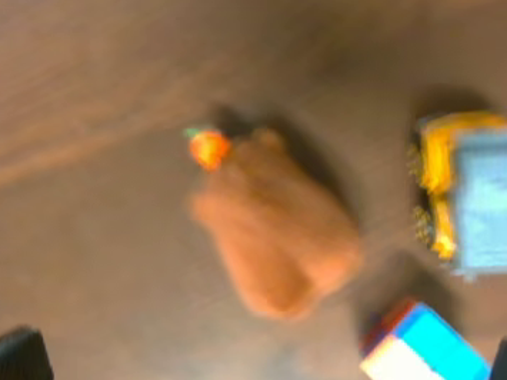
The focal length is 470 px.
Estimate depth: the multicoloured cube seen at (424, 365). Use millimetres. 261 mm.
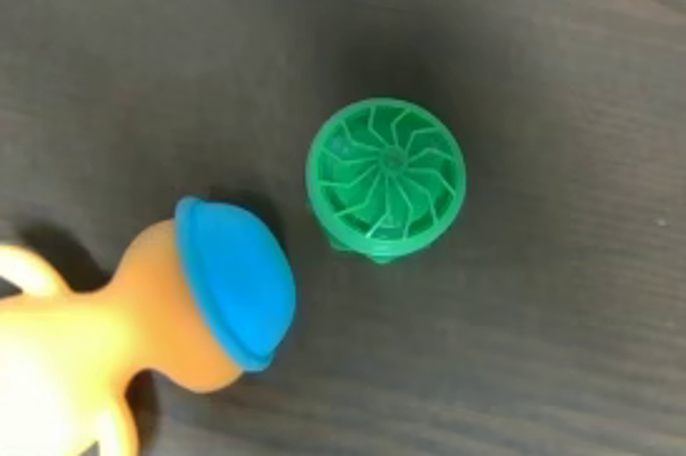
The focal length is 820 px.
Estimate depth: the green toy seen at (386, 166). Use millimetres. 260 mm.
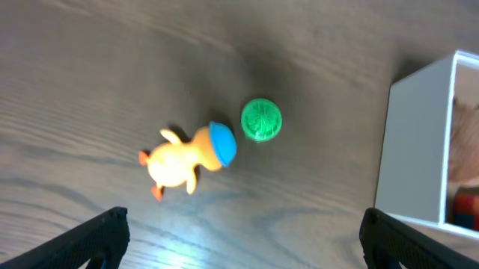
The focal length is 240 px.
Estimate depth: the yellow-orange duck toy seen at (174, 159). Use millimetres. 266 mm.
